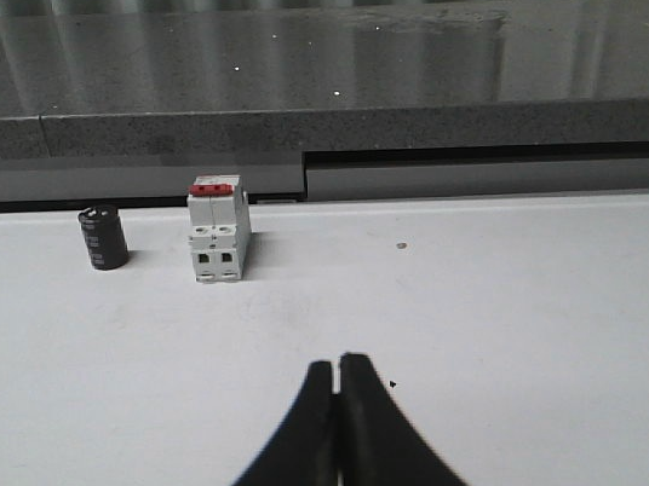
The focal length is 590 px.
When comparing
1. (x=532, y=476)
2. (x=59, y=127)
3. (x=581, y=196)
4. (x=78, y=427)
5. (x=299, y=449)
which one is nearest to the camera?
(x=299, y=449)

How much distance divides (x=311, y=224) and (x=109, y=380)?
23.3 centimetres

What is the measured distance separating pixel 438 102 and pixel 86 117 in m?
0.315

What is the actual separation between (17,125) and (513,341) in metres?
0.452

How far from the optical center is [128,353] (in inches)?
15.57

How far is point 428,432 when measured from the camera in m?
0.328

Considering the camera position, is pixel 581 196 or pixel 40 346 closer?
pixel 40 346

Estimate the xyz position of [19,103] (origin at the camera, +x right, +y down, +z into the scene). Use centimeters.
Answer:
(-28.6, -13.2, 57.0)

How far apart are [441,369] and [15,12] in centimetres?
101.9

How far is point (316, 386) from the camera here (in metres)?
0.100

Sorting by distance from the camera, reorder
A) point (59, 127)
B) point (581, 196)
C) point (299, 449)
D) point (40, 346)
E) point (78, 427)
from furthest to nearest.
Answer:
point (581, 196) > point (59, 127) > point (40, 346) > point (78, 427) > point (299, 449)

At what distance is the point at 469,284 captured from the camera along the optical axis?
1.477 feet

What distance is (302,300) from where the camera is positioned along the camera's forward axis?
441 mm

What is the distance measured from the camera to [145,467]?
0.316m

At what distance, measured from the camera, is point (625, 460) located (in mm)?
306

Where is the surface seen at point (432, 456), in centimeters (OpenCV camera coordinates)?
(1.4, 2.7, 7.7)

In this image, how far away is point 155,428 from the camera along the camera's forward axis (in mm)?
339

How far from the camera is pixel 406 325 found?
41.0 centimetres

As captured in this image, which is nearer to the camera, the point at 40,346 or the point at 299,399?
the point at 299,399

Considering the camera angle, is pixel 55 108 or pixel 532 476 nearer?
pixel 532 476

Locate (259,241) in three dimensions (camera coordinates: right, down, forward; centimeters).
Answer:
(-5.6, -0.2, 52.0)

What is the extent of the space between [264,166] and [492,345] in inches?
10.98

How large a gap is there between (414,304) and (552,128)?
0.766ft
